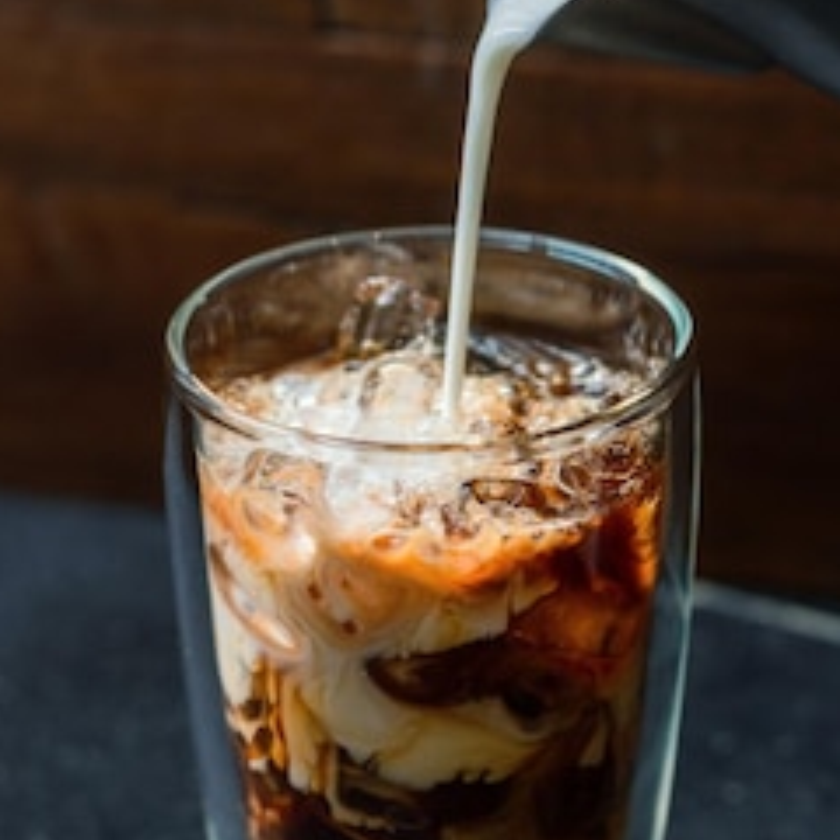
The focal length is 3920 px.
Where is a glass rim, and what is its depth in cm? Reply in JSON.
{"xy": [439, 442], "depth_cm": 59.8}
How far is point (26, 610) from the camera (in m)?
0.809
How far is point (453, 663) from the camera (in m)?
0.605
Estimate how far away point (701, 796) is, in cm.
73.9
